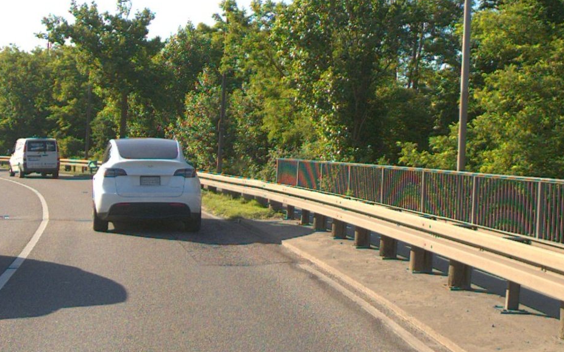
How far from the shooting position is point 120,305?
9.16 meters

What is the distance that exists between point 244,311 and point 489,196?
28.2 ft

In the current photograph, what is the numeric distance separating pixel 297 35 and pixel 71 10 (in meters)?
24.3

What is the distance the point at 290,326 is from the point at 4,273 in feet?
14.8

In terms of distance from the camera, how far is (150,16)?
45.3 meters

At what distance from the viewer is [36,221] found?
19.8 metres

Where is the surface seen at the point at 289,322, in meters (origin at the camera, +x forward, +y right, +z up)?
(8.48, 0.07, -1.19)

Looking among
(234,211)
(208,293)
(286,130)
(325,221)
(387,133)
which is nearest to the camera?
(208,293)

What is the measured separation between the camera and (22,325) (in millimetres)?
8109

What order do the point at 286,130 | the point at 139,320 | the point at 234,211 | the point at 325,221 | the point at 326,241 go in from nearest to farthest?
the point at 139,320 → the point at 326,241 → the point at 325,221 → the point at 234,211 → the point at 286,130

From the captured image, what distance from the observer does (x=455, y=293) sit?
9443mm

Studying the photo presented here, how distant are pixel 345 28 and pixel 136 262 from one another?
16.3 m

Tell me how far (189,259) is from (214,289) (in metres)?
2.89

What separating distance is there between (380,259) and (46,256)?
4.47 m

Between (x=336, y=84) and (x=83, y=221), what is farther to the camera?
(x=336, y=84)

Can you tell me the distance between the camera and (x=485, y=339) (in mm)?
7392

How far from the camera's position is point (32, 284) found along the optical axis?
10469 mm

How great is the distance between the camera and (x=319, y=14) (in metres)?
26.4

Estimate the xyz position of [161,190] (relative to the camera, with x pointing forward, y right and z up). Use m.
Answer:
(16.35, -2.02, -0.24)

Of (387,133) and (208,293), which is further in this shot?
(387,133)

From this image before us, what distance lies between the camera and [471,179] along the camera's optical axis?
1737 centimetres

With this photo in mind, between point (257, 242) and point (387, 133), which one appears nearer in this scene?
point (257, 242)

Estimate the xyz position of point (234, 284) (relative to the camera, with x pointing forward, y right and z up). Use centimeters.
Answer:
(1074, -52, -112)
